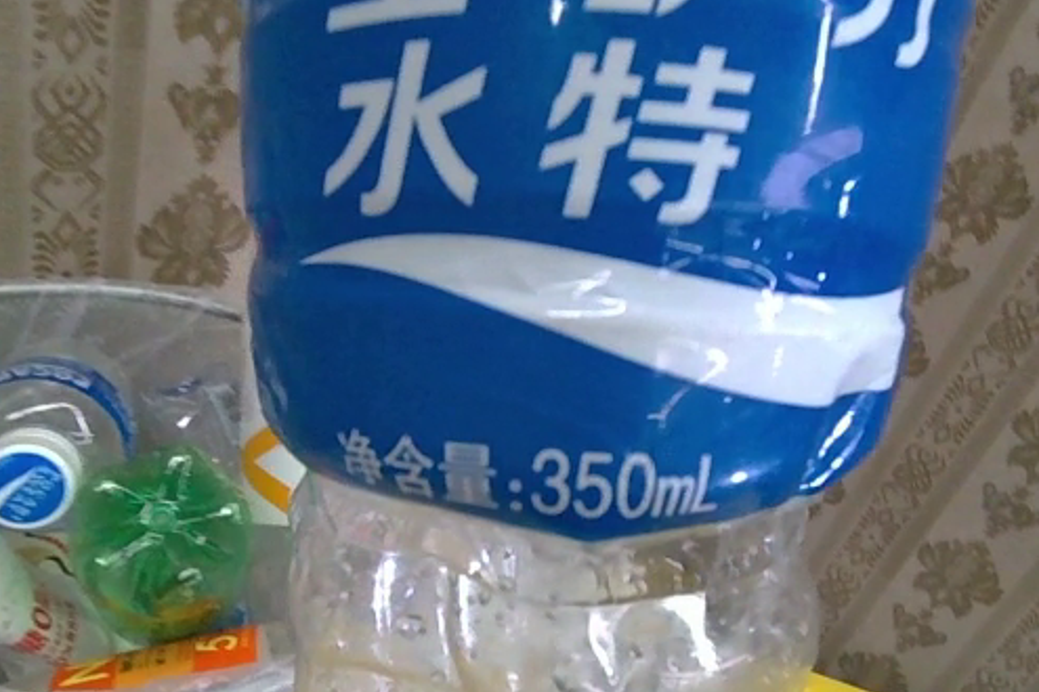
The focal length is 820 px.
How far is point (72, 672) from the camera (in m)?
0.307
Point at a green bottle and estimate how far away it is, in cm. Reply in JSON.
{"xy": [162, 525], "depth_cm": 27.4}
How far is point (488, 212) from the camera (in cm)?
5.7
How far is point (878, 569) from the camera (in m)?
0.705
